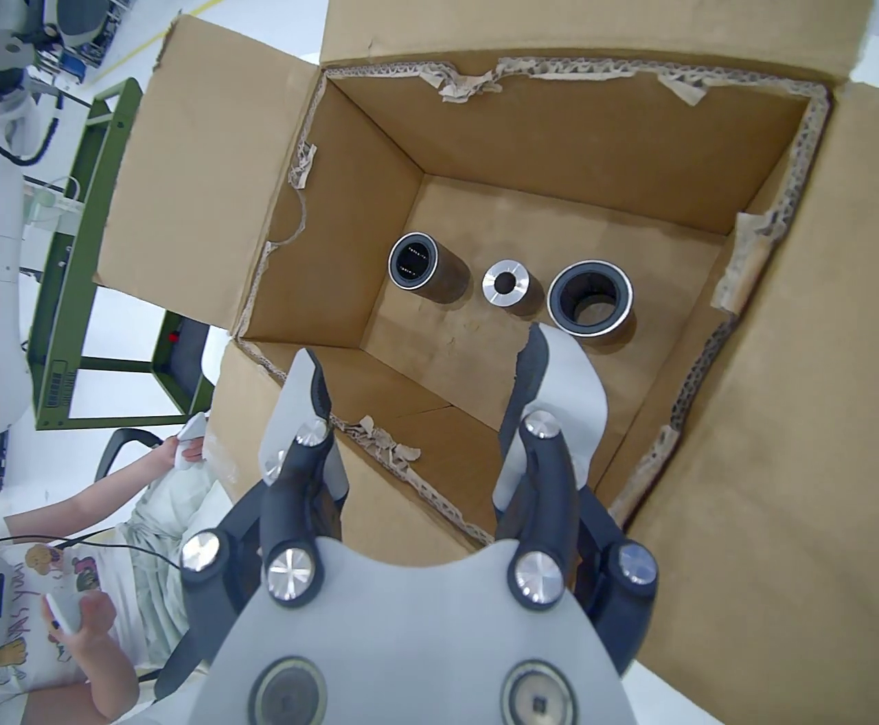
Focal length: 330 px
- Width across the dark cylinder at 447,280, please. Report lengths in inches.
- It's about 1.8 inches across.
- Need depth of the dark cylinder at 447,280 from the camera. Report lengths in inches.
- Around 11.5 inches.
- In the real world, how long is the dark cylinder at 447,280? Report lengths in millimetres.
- I'd guess 80 millimetres.
